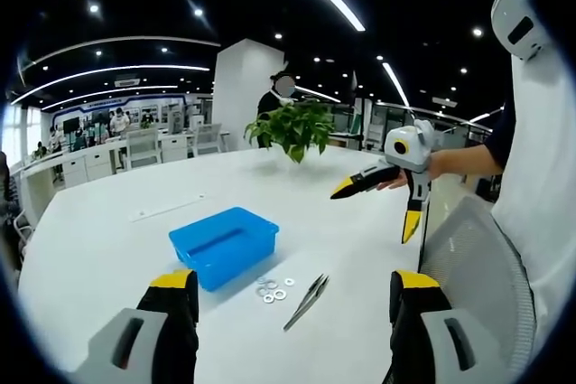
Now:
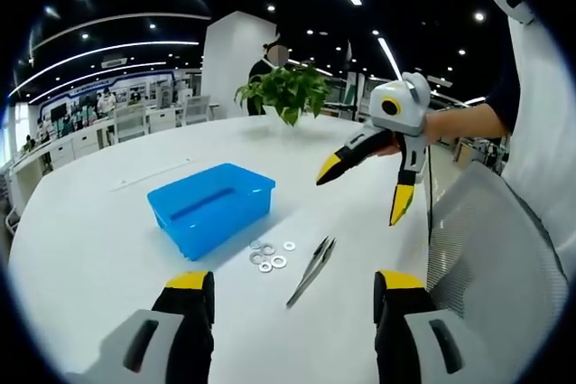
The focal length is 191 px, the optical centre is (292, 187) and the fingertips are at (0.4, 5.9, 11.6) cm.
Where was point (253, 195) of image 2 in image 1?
[259, 238]
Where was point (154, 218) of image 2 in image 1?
[175, 253]
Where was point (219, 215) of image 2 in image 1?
[232, 257]
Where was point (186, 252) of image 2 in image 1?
[204, 284]
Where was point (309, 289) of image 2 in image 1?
[305, 316]
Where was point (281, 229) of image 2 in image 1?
[283, 268]
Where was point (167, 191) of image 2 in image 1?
[186, 230]
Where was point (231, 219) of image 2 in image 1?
[241, 259]
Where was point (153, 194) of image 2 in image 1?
[173, 233]
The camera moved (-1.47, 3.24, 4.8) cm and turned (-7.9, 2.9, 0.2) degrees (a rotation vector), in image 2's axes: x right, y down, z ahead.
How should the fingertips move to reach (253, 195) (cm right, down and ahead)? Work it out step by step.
Match in image 1: (259, 238)
Lens distortion: too large to triangulate
Depth ≈ 25.3 cm
Right of the camera = (x − centre x) × depth / focal length = (253 − 292) × 25.3 / 191 = -5.2 cm
Down from the camera = (y − centre y) × depth / focal length = (195 − 187) × 25.3 / 191 = 1.1 cm
Offset = (right, down, depth) − fingertips = (-5.2, 1.1, 25.3) − (0.4, 5.9, 11.6) = (-5.6, -4.8, 13.7) cm
If I closed now, would that point be between the fingertips? no
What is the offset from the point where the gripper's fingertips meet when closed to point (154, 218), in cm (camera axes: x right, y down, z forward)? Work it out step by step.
Match in image 1: (175, 253)
Lens distortion: too large to triangulate
Depth ≈ 24.9 cm
Right of the camera ≈ -22.5 cm
Down from the camera ≈ 4.9 cm
Offset = (right, down, depth) − fingertips = (-22.5, 4.9, 24.9) − (0.4, 5.9, 11.6) = (-22.9, -1.0, 13.3) cm
If I closed now, would that point be between the fingertips? no
